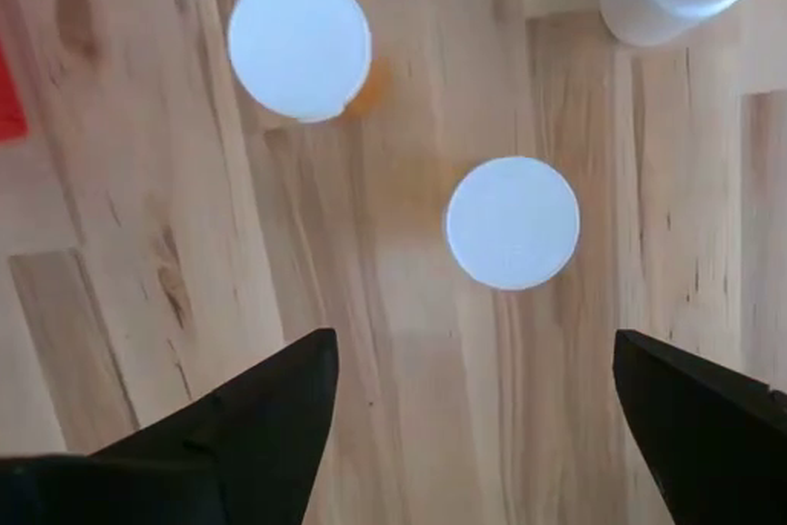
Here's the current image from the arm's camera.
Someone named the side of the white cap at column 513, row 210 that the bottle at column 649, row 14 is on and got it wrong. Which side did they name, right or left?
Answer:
Left
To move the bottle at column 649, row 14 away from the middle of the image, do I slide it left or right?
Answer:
Right
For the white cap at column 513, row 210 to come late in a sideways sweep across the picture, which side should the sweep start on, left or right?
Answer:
Left
